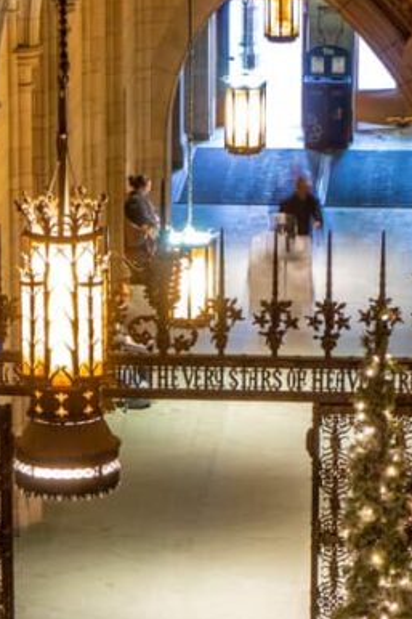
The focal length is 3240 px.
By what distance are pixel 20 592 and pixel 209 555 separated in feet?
6.02

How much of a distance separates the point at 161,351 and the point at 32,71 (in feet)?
31.4

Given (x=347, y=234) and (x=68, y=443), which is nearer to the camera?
(x=68, y=443)

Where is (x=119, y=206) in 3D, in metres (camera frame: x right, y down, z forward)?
(-0.92, -1.10, 34.57)

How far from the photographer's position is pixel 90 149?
33.0m

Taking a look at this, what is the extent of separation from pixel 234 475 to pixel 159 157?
7.32m

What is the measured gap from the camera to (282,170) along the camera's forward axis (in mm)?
44997

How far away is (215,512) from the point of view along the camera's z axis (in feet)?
94.5

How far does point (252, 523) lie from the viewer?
28.5 m

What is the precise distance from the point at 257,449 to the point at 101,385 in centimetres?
1277

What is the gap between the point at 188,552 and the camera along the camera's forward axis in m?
27.6

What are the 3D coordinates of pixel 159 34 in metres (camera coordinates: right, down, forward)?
(-0.52, -3.07, 36.33)

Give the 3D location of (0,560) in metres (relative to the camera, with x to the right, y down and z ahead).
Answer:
(-1.24, 1.51, 19.45)

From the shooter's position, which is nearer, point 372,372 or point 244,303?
point 372,372

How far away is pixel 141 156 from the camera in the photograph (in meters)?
36.2

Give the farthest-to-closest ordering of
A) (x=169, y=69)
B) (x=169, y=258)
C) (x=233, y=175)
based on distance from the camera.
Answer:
(x=233, y=175), (x=169, y=69), (x=169, y=258)

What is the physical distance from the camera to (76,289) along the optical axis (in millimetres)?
17789

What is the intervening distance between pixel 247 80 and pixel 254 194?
628 cm

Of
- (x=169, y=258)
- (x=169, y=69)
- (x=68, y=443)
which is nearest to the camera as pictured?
(x=68, y=443)

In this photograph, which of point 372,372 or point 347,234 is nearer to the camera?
point 372,372

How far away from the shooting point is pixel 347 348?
3280 centimetres

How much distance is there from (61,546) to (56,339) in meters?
10.2

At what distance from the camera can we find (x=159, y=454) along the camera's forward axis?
30.7m
